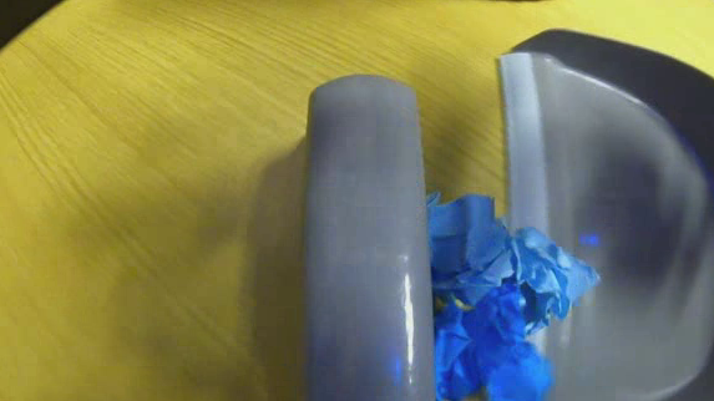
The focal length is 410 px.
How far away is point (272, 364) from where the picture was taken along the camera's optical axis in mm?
145

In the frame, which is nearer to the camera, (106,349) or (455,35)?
(106,349)

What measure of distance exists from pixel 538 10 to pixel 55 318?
1.154ft

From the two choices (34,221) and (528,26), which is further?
(528,26)

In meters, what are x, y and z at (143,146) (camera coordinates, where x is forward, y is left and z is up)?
(0.172, 0.101, 0.034)

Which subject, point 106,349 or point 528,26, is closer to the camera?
point 106,349

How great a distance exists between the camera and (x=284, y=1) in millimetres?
209

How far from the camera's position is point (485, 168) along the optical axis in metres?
0.182

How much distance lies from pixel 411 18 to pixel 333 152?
14.4 centimetres

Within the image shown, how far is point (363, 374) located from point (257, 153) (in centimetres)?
12.1

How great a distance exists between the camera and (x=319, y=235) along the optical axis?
109 millimetres

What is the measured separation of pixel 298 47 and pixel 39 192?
15.8cm

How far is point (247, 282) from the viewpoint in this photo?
155mm

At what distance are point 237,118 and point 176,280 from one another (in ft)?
0.287

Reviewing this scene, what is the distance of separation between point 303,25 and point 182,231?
0.139 metres

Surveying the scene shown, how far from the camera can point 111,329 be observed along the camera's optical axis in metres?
0.143

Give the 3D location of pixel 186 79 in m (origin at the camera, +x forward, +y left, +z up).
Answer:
(0.186, 0.087, 0.075)

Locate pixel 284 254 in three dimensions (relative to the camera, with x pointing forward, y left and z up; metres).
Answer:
(0.160, 0.030, -0.025)

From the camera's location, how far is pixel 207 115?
0.179 metres

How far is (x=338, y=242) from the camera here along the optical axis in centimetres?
10.7

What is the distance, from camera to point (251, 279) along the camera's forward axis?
15.6cm
